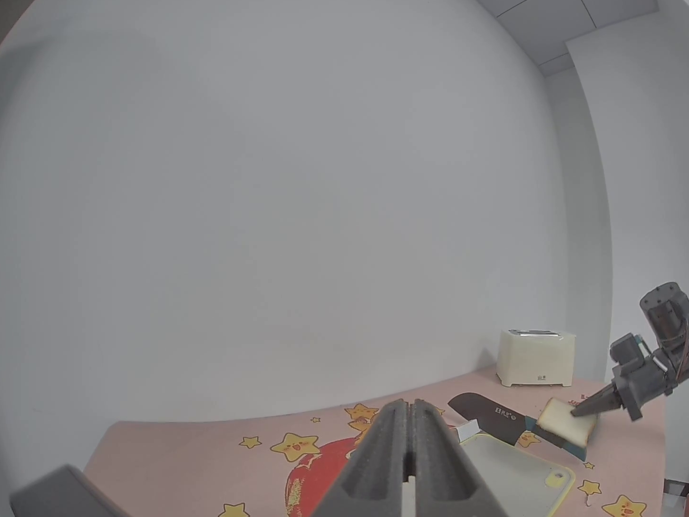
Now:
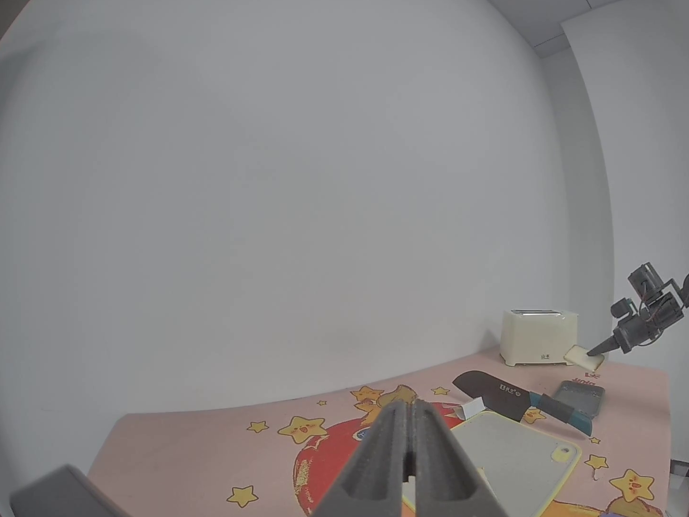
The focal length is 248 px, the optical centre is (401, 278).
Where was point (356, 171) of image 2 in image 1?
[358, 188]
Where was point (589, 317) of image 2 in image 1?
[586, 340]
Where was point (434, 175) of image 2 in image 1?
[436, 193]
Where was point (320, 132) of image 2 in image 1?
[324, 147]
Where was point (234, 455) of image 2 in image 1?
[226, 470]
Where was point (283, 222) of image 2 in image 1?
[283, 236]
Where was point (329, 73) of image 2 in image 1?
[336, 87]
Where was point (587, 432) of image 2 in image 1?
[581, 457]
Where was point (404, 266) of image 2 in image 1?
[403, 284]
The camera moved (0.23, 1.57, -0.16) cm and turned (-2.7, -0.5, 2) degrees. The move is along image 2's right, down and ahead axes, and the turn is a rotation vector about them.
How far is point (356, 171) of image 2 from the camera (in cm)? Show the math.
Match in image 1: (358, 188)
Lens distortion: small
With the camera's turn undone = (358, 188) rotated by (2.7, 0.5, -2) degrees = (356, 176)
Parallax in y = 176 - 171 = 5 px, too small to triangulate
Depth: about 55.4 cm
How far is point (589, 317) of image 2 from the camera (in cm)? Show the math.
Match in image 1: (586, 340)
Lens distortion: too large to triangulate
Depth: about 132.9 cm
